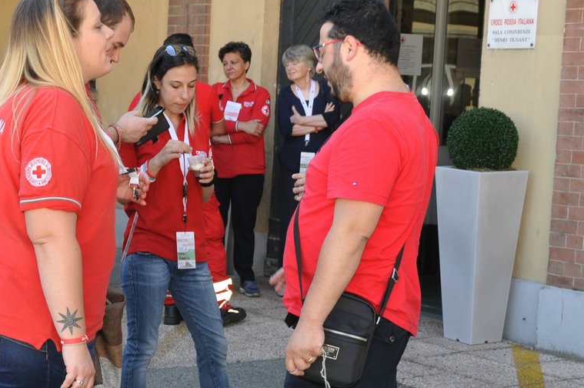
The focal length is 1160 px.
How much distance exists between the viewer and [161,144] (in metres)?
5.13

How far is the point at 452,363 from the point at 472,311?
0.57 meters

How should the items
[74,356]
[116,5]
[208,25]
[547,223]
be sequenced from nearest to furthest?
[74,356] < [116,5] < [547,223] < [208,25]

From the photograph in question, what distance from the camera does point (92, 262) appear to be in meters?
3.40

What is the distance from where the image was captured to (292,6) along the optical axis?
1036cm

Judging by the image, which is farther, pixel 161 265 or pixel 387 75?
pixel 161 265

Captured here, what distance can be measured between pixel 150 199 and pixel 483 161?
339 cm

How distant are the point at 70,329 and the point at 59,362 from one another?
161mm

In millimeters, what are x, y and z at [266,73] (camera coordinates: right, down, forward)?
(-229, -1060, 10372)

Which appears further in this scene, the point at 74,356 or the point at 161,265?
the point at 161,265

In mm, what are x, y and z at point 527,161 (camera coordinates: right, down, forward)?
(1596, -217, 8160)

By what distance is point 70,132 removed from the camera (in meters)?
3.21

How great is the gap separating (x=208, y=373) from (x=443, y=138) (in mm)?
8602

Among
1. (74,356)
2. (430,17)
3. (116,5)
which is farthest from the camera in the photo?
(430,17)

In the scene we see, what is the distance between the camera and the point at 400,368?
7.31 metres

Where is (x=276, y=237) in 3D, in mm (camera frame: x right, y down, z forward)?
(-137, 385, 10330)

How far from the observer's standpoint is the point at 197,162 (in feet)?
16.4

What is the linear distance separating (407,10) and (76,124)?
424 inches

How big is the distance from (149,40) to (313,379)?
8.53m

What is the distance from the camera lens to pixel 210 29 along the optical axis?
1081 centimetres

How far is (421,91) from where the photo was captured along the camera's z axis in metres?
13.7

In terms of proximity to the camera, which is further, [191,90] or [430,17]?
[430,17]

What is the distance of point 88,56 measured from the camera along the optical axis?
11.5 feet
